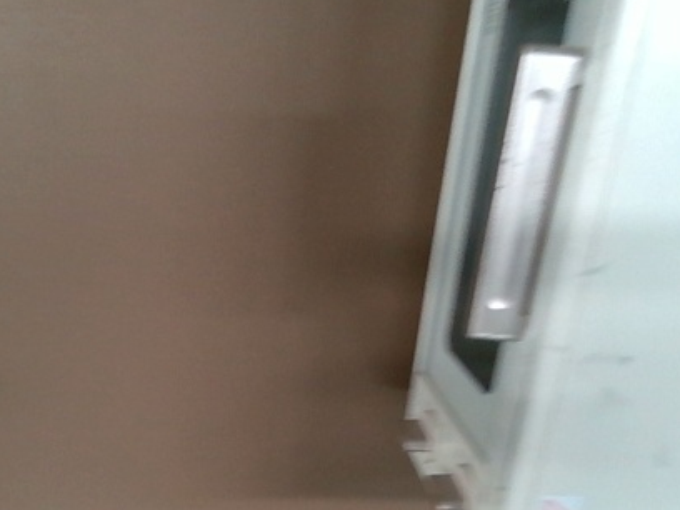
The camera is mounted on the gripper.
Question: If the silver bar handle were pushed sideways toward the image's middle, would it go right or left?
Answer: Left

Question: Trimming one side off the image so that the silver bar handle stays in, which side goes, the right or left?
Answer: Left

